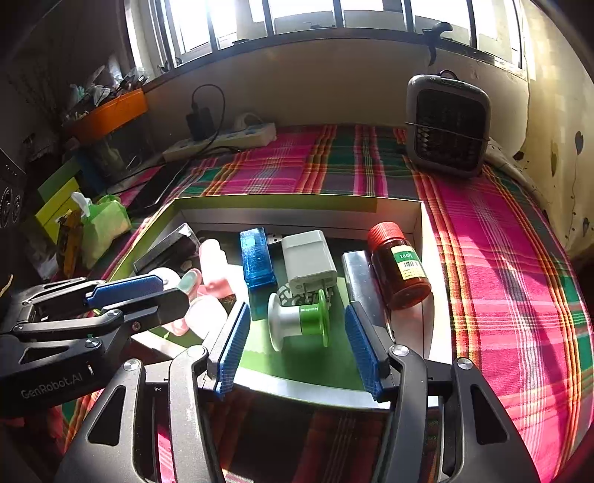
**Can I get the width of the white charger at x=308, y=260? Use mm. Digits only.**
32

**How far is the shallow box at x=297, y=203 from me, looking through this camera? Use mm. Digits only.**
188

**closer one? the red-capped amber bottle at x=399, y=264 / the white charger at x=308, y=260**
red-capped amber bottle

**For the log: distance between the shallow box at x=297, y=203 and the red-capped amber bottle at x=399, y=264? Use mm. Digits only.**
99

**From the camera, how far is the grey fan heater at x=447, y=125? Use mm. Digits only.**
205

**Please tell me the depth of the blue translucent case at x=256, y=258 as seen from the camera. Use mm. Digits only.**
167

